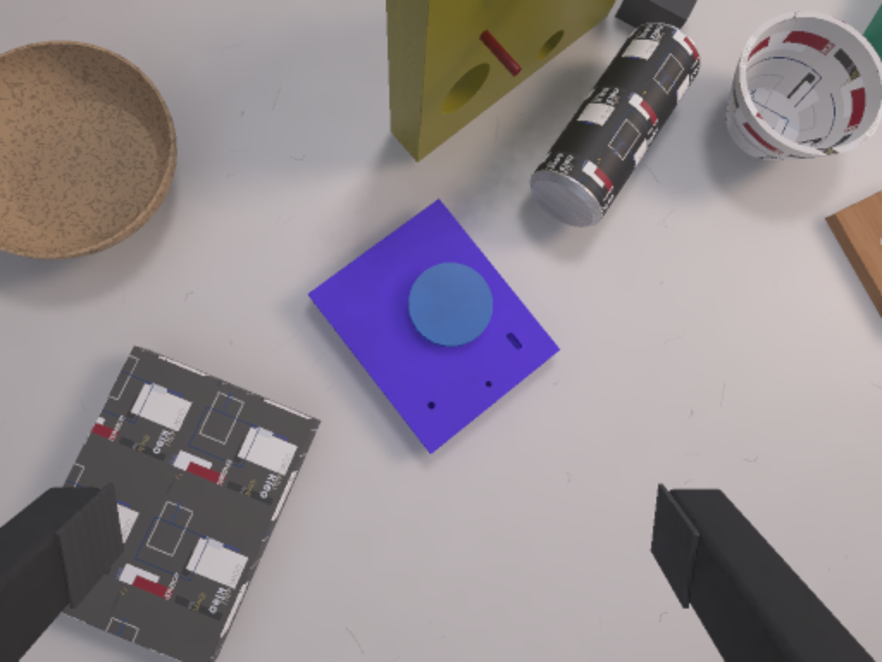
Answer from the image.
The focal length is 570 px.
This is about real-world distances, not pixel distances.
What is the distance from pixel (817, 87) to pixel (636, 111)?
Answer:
approx. 15.7 cm
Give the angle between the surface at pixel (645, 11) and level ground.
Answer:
approx. 90°
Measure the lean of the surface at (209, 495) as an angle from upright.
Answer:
approx. 90°
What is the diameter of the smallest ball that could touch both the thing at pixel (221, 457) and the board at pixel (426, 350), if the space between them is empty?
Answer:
approx. 4.1 cm
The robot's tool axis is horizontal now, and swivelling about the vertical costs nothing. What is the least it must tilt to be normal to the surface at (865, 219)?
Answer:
approx. 90°
